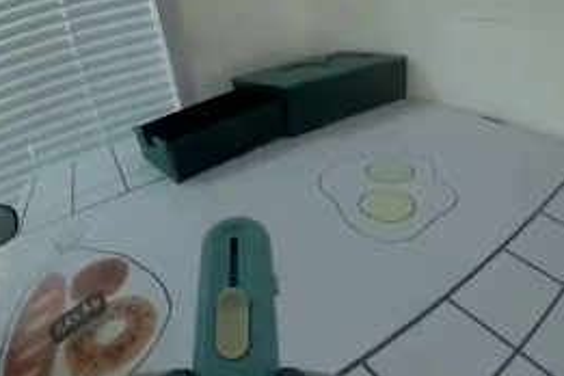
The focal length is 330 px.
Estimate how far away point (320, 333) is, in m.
0.173
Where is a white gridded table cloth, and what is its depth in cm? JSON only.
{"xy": [493, 262], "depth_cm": 18.2}
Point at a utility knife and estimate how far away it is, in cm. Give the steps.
Position in the image: (230, 303)
Endpoints: (193, 360), (277, 360)
Apparent size = 277 - 193 = 84 px
Real size: about 2.7 cm
Distance from the camera = focal length * real size / apparent size = 330 * 2.7 / 84 = 10.6 cm
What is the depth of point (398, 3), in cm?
41.2
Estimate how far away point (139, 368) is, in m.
0.172
